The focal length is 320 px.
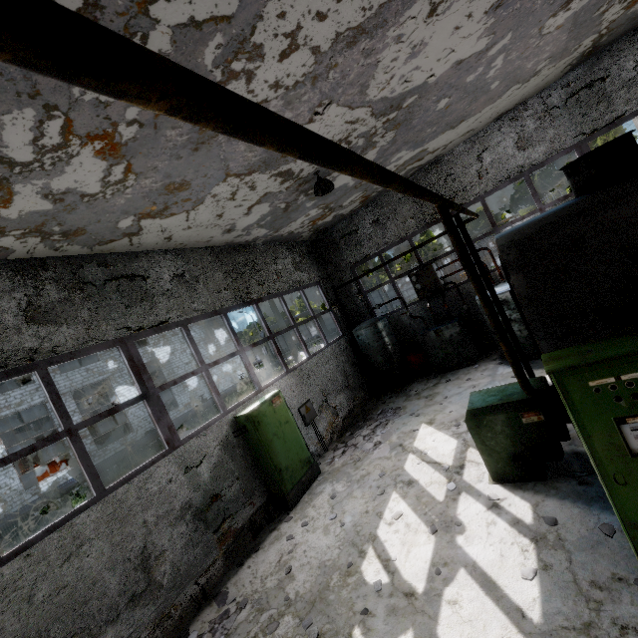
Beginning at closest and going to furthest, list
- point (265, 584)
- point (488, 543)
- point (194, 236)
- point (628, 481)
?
point (628, 481)
point (488, 543)
point (265, 584)
point (194, 236)

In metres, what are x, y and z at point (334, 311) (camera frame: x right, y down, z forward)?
(0.63, -0.31, 13.11)

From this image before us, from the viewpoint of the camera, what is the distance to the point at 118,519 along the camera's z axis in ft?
17.2

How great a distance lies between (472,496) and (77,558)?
6.17m

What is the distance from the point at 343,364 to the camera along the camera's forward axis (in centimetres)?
1220

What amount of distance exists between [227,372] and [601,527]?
118 ft

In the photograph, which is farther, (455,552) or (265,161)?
(265,161)

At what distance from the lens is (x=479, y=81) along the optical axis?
695 centimetres

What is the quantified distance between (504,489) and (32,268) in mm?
8801

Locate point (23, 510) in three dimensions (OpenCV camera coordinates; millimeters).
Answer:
(-16331, 10603, 17625)

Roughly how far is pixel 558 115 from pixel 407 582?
12.0 metres

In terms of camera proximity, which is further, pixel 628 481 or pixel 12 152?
pixel 12 152

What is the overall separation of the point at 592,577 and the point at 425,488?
109 inches

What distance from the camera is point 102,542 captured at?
5000 mm

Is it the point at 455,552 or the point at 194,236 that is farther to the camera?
the point at 194,236

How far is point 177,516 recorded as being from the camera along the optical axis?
5949 mm

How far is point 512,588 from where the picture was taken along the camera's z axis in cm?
367

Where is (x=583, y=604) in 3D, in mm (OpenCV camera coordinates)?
(2682, 2894, 3232)

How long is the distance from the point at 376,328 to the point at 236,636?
361 inches

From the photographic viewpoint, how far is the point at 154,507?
5.71 meters

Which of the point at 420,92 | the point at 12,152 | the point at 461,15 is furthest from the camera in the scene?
the point at 420,92

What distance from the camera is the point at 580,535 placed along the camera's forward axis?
3.89 m

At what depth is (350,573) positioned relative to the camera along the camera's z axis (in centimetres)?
491
